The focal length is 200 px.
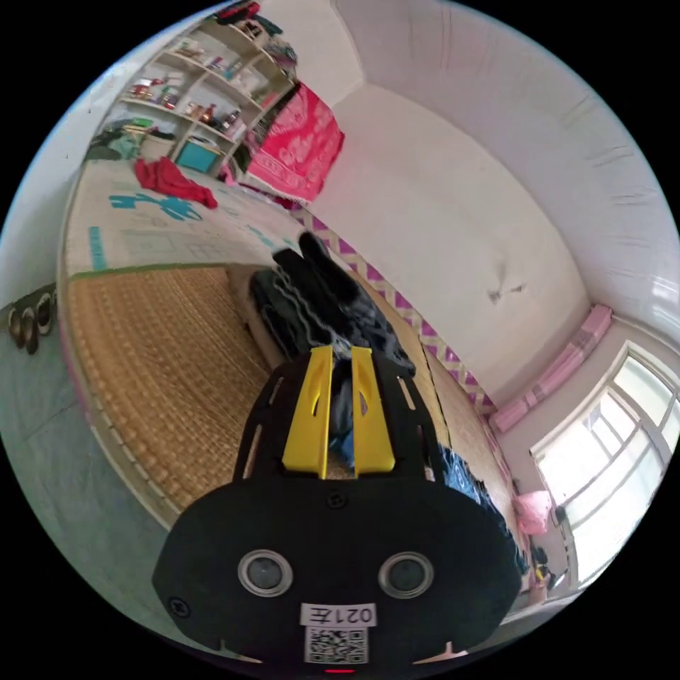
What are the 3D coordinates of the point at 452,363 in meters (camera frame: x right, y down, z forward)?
(1.368, 0.212, 2.241)

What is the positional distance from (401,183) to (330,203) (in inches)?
33.30

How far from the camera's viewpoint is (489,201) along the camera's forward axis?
147.6 centimetres

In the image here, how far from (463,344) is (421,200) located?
1718 mm

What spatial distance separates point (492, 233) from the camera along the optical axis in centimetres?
160.4

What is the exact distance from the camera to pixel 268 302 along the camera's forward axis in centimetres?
33.9

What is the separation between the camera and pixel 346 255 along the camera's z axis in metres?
2.11

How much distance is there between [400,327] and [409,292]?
650 millimetres

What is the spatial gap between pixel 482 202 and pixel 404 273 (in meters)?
1.28

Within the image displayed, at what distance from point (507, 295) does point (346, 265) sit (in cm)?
192.3

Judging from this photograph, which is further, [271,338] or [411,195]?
[411,195]

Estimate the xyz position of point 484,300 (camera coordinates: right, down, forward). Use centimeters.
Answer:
(162.9, -52.4, 188.9)

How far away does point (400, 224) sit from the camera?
1866 mm

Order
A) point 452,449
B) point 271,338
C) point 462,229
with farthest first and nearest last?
point 462,229
point 452,449
point 271,338

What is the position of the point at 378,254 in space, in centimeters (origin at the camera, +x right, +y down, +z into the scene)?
(40.2, -101.7, 203.8)

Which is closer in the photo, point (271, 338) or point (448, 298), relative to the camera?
point (271, 338)

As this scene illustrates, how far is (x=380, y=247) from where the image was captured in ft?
6.59

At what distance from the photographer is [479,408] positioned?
7.524 ft

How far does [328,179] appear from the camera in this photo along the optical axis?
6.099ft

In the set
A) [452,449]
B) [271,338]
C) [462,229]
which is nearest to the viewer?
[271,338]

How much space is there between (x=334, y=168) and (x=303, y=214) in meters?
0.69

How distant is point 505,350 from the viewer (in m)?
1.98

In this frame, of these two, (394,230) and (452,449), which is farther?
(394,230)
